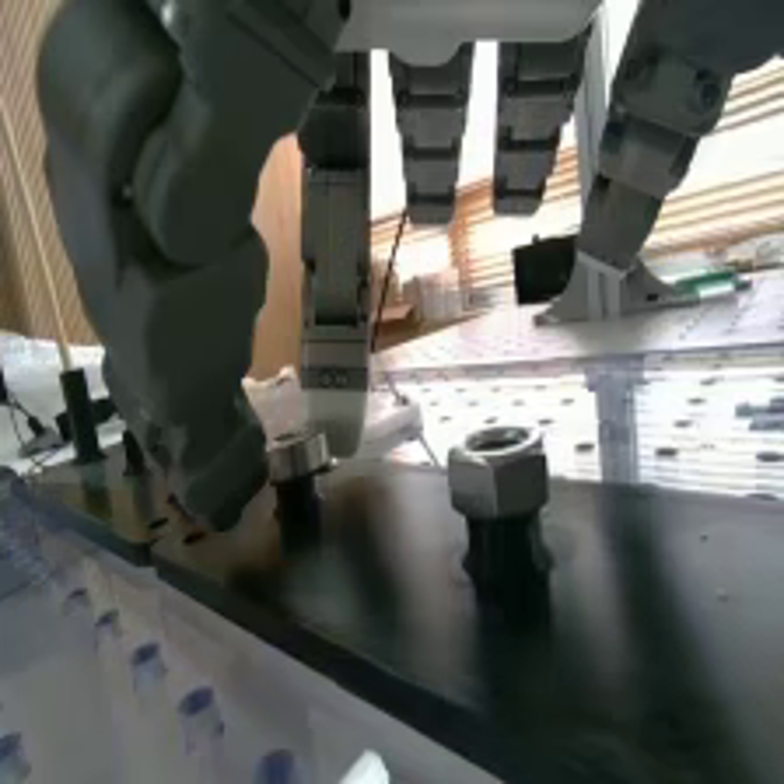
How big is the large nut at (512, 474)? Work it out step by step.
True size ≈ 1.8 cm
Opposite edges: (449, 474), (547, 474)
Size in the image = 547 - 449 = 98 px
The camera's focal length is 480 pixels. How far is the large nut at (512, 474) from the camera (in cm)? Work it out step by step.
Depth = focal length * true size / size in the image = 480 * 1.8 / 98 = 8.8 cm
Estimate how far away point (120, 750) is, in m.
0.082
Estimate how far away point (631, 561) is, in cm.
8.6
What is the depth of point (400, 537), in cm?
11.4
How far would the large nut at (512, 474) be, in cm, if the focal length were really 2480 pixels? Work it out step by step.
Depth = focal length * true size / size in the image = 2480 * 1.8 / 98 = 45.6 cm
